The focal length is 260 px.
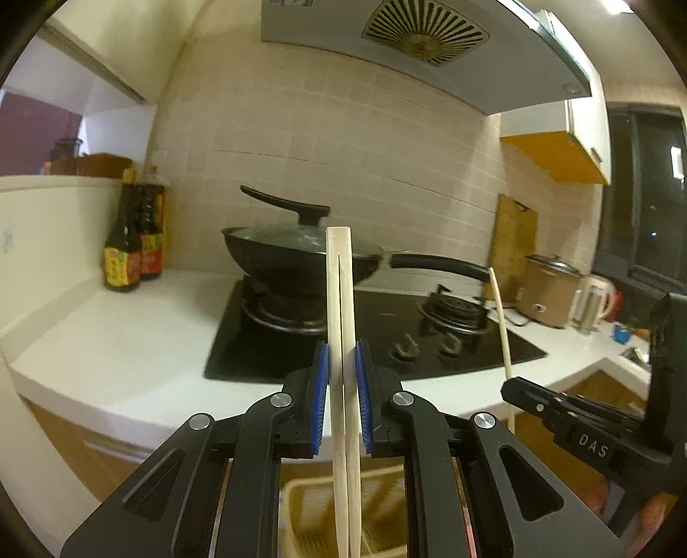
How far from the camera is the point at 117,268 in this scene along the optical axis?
41.9 centimetres

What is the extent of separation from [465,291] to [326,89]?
91.2 cm

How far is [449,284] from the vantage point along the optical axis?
97.7 cm

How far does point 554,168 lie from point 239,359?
1455 mm

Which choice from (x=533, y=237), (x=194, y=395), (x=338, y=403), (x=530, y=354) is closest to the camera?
(x=338, y=403)

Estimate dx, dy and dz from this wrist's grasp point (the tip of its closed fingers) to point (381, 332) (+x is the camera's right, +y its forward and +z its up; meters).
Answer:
(0.075, 0.384, -0.060)

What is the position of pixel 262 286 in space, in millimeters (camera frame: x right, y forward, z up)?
(-166, 531, -2)

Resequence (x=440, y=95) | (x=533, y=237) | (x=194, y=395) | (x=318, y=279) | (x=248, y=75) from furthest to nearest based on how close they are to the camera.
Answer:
(x=533, y=237) > (x=440, y=95) > (x=248, y=75) > (x=318, y=279) > (x=194, y=395)

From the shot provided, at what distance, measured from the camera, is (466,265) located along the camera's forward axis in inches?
15.59

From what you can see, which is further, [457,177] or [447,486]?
[457,177]

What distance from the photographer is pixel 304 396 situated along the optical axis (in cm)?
8.2

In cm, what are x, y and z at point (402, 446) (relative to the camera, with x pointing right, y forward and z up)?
(1.7, 6.4, -4.6)

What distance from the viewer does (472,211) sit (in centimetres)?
91.5

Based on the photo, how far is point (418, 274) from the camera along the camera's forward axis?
0.93 meters

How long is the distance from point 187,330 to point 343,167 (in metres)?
0.62

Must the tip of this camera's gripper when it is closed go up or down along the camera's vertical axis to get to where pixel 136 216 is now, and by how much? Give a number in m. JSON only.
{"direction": "up", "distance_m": 0.200}

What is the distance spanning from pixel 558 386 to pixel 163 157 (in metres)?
1.20

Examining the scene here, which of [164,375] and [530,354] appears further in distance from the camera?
[530,354]

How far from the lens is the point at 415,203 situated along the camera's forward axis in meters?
0.84

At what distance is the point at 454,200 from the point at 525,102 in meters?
0.49

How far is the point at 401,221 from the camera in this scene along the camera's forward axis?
0.85 metres

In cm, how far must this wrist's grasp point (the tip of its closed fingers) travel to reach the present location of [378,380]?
4.2

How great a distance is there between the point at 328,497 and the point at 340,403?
0.407ft

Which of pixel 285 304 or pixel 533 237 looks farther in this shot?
pixel 533 237

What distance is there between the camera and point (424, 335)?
53.2 cm

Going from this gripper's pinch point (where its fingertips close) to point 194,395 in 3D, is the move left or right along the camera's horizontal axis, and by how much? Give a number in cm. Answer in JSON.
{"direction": "left", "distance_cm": 17.4}

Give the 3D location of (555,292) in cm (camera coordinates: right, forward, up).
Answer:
(76.7, 72.7, -2.9)
